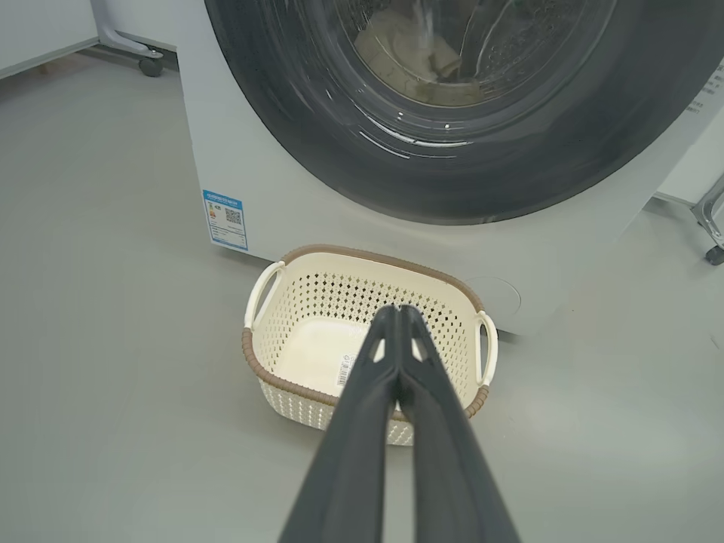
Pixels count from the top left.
Q1. I want to know how far the surface at (130, 402) is from the camera. I need it in mm. Just the number.
A1. 507

Q2. I want to know how far the surface at (271, 469) is from the camera. I need it in mm. Just the number.
A2. 471

Q3. I want to know how far the surface at (250, 195) is from the camera. I need it in mm. Just the number.
A3. 577

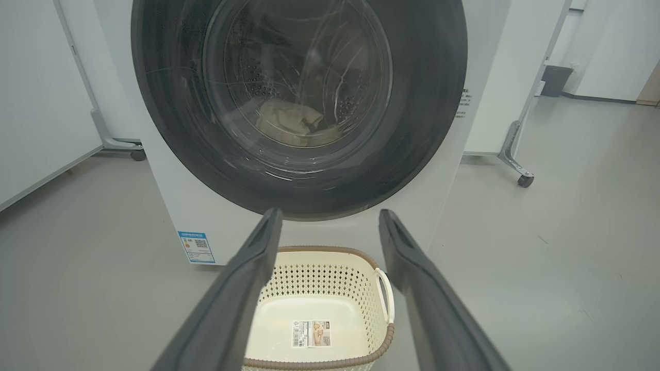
Q4. I want to know how far the surface at (358, 172) is from the camera. I need it in mm. Just the number.
A4. 451

Q5. I want to know how far the surface at (546, 115) is from the camera. I need it in mm. Just the number.
A5. 2069

Q6. I want to know how far the surface at (362, 326) is from the camera. I need it in mm. Just the number.
A6. 536

